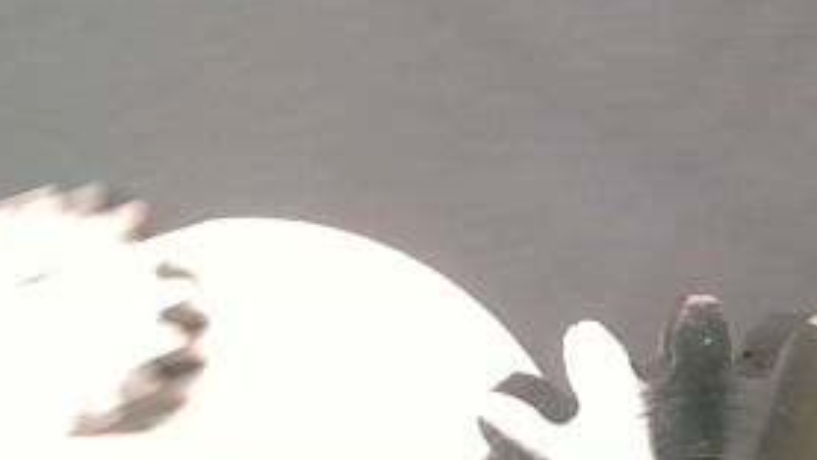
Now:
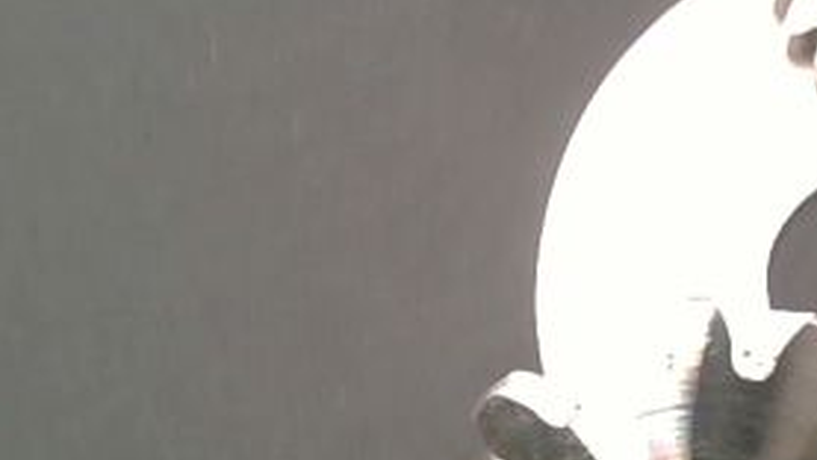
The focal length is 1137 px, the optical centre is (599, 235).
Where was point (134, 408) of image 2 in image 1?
out of view
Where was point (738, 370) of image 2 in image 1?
moved
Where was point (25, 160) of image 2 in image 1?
out of view
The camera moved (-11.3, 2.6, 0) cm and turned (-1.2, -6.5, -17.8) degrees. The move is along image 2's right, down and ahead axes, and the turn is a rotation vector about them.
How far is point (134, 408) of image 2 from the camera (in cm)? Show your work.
Match in image 1: out of view, so can't triangulate
Depth by eye ≈ 22.9 cm
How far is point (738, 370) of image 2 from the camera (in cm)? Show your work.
Match in image 1: it moved, so can't triangulate
Depth by eye ≈ 7.8 cm
